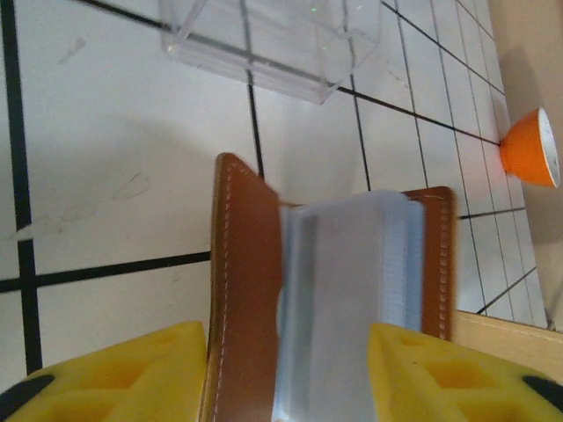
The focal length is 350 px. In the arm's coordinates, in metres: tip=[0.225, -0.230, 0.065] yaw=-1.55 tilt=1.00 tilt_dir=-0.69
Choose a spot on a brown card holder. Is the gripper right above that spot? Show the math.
Brown card holder: at (247, 347)
Spot straight below the gripper: (237, 333)
Offset right in the picture ≈ 0.006 m
Offset up in the picture ≈ -0.004 m
Picture right, in the arm's axes = (cos(yaw), sin(yaw)) = (cos(-1.55), sin(-1.55)) = (0.021, -1.000)
Picture up, in the arm's axes = (-sin(yaw), cos(yaw)) = (1.000, 0.021)
Move = offset right × picture right + offset up × picture up = 0.006 × (0.021, -1.000) + (-0.004) × (1.000, 0.021) = (-0.004, -0.006) m
Goal = tip + move = (0.225, -0.230) + (-0.004, -0.006) = (0.221, -0.236) m
Length of the move = √((-0.004)² + (-0.006)²) = 0.007 m
Lined up (within 0.02 m)? 0.007 < 0.02, so yes
